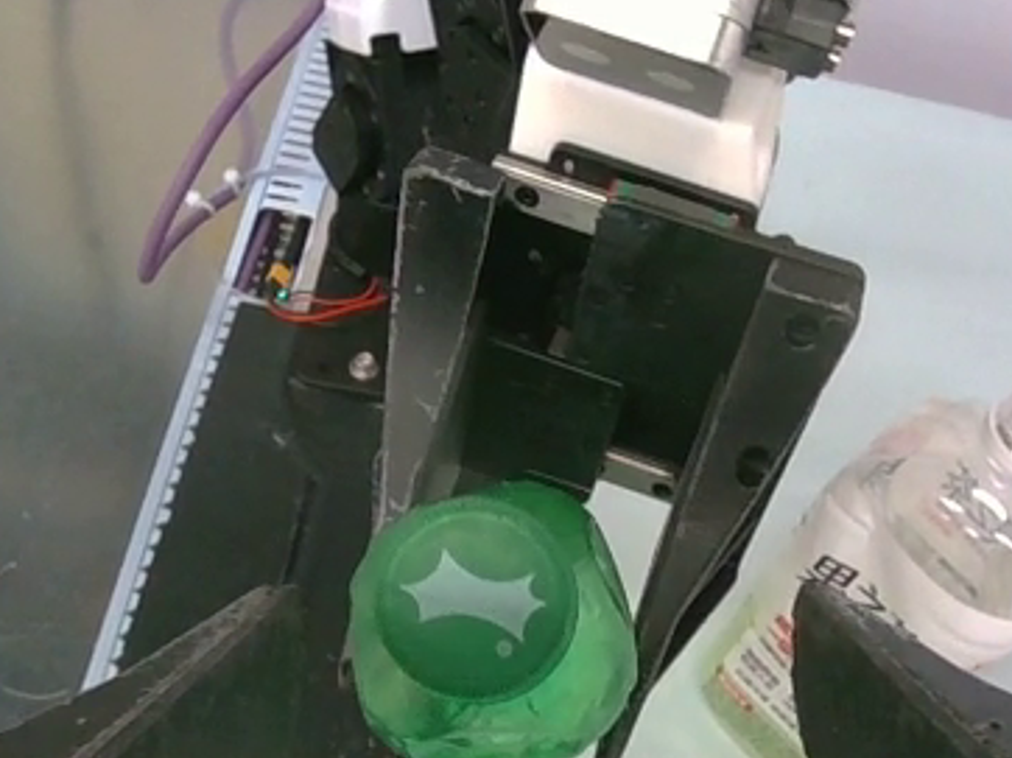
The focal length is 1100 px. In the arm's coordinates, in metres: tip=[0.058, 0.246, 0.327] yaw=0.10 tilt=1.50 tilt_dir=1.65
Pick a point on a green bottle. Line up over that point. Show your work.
Green bottle: pixel (493, 625)
Where the gripper would land: (528, 645)
Error right in the picture: about -0.005 m
Error up in the picture: about 0.002 m
Picture right, in the arm's axes = (cos(yaw), sin(yaw)) = (cos(0.10), sin(0.10)) = (0.995, 0.100)
Picture up, in the arm's axes = (-sin(yaw), cos(yaw)) = (-0.100, 0.995)
Move = error right * picture right + error up * picture up = -0.005 * (0.995, 0.100) + 0.002 * (-0.100, 0.995) = (-0.005, 0.001) m
New position = tip + move = (0.058, 0.246) + (-0.005, 0.001) = (0.053, 0.247) m
Length of the move = sqrt((-0.005)^2 + 0.001^2) = 0.005 m
Lined up before the move (within 0.02 m)? 0.005 < 0.02, so yes
